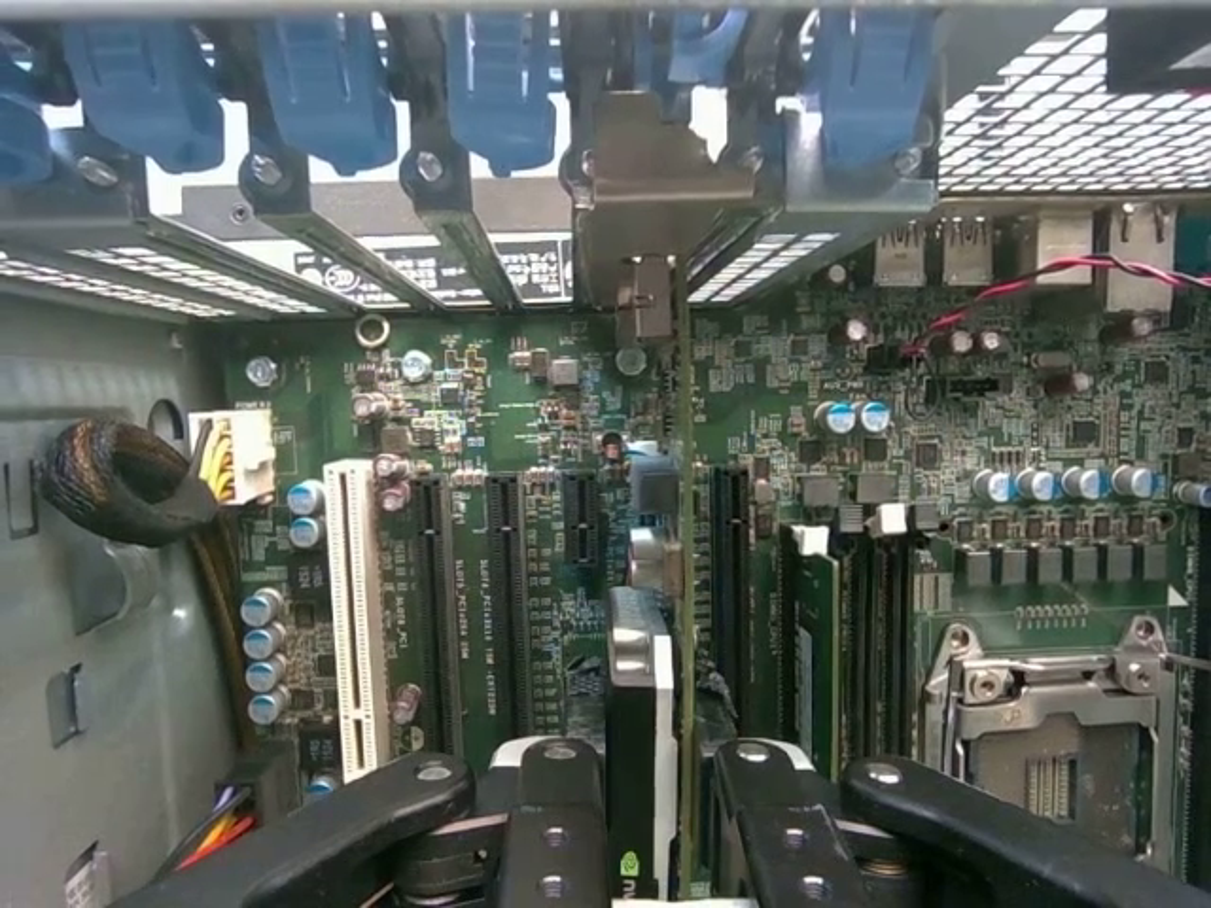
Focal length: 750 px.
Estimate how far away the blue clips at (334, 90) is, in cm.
7.8
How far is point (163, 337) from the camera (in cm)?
18.4
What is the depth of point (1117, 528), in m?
0.213
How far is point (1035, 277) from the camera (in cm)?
17.0
